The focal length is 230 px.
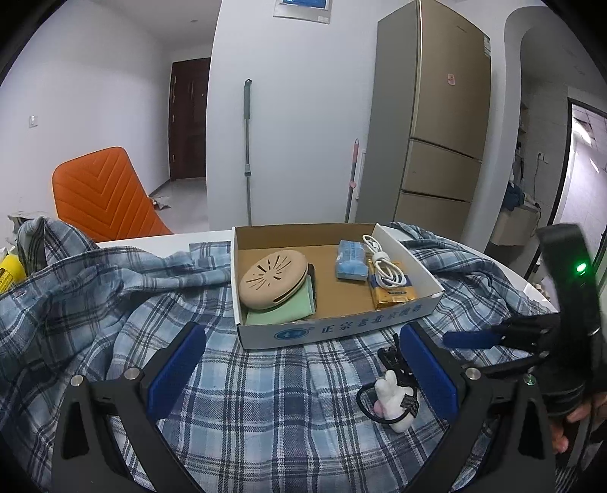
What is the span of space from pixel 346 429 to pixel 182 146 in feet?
13.775

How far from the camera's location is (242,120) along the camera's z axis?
3.635ft

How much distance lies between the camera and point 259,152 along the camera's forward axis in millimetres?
1225

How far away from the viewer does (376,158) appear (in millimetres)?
1184

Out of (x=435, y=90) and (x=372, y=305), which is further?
(x=435, y=90)

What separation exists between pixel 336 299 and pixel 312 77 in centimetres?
129.8

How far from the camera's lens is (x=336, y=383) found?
7.11 inches

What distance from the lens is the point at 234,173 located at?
4.130ft

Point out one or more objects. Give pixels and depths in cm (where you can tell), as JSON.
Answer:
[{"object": "round beige silicone pouch", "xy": [273, 279], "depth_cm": 23.4}, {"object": "folded green cloth", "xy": [281, 311], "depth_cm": 21.4}, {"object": "cardboard box", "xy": [334, 330], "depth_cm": 21.7}, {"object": "rumpled blue plaid shirt", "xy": [243, 410], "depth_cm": 15.2}, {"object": "small white plush rabbit", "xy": [393, 398], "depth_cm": 14.7}, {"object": "coiled white cable", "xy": [383, 262]}]

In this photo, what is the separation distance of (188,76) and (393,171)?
3.755 m

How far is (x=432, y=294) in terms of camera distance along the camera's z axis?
0.866 feet

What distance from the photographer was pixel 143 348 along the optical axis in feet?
0.574

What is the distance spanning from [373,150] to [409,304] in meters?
1.209

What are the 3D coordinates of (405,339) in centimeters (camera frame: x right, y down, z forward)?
(5.0, 4.1, 10.0)

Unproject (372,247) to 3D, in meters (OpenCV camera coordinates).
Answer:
(0.099, -0.012, 0.325)

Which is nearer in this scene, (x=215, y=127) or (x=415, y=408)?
(x=415, y=408)

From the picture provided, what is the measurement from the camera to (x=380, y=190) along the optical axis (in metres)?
1.181

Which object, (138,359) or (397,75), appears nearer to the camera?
(138,359)
